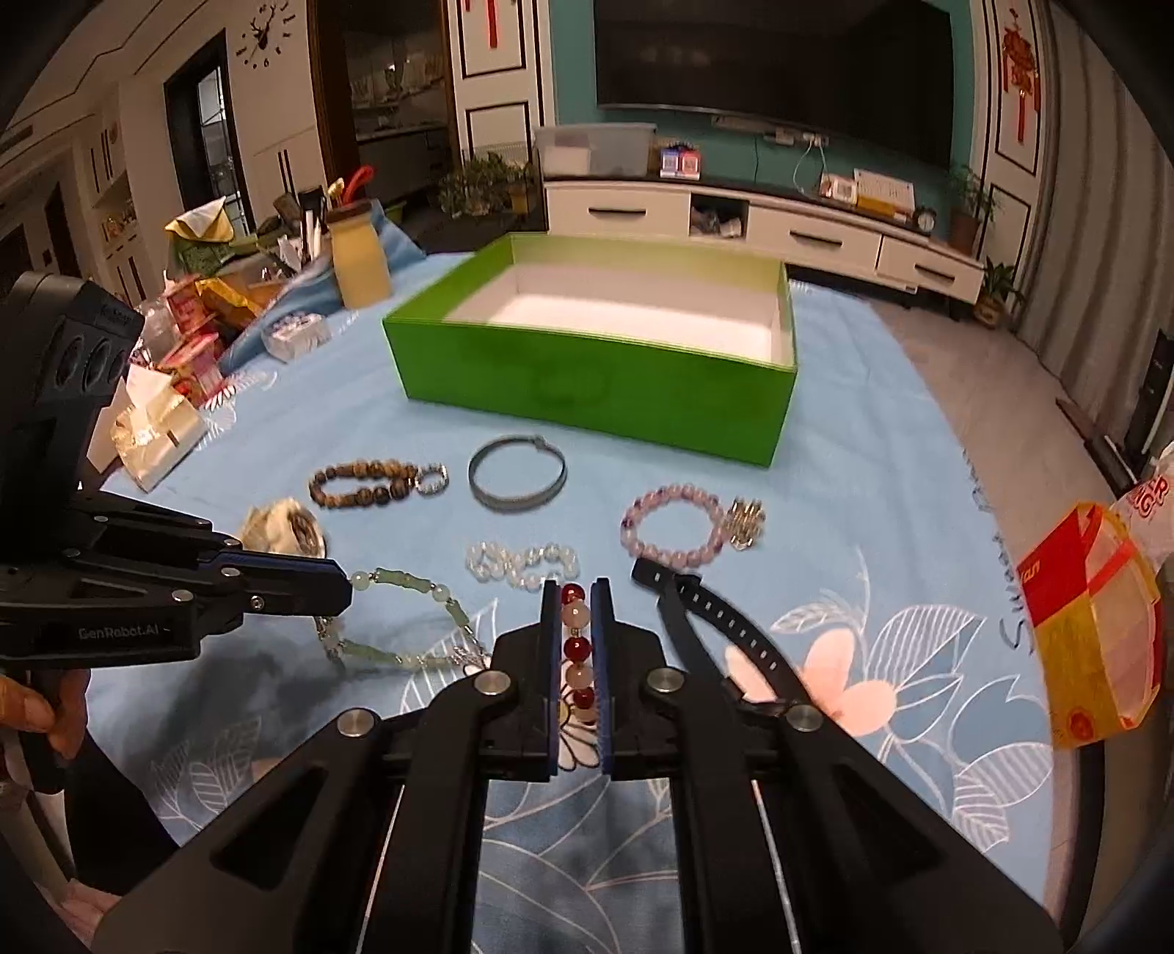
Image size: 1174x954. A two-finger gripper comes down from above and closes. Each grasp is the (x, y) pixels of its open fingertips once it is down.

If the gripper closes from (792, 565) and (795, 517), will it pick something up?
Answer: No

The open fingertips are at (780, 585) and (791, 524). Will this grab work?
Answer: No

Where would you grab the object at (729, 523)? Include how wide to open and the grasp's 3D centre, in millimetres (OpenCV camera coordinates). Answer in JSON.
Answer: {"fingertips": [[715, 510], [771, 536]], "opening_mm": 34, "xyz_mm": [88, 24, 231]}

